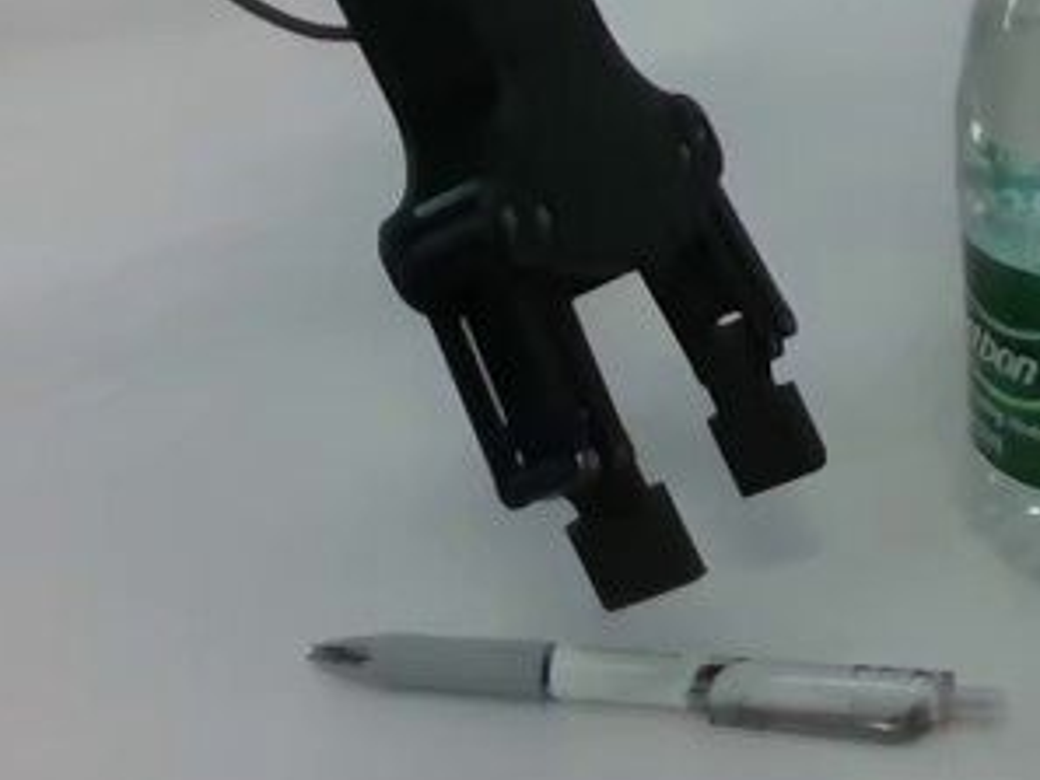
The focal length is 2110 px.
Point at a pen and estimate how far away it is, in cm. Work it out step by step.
Location: (649, 680)
Endpoints: (309, 656), (1000, 714)
Span in pixels = sqrt((1000 - 309)**2 + (714 - 656)**2) = 693 px
Physical span ~ 15.0 cm
Distance = focal length * physical span / span in pixels = 2110 * 15.0 / 693 = 45.7 cm
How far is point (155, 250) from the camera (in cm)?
63.1
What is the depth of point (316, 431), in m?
0.541
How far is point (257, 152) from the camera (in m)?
0.682
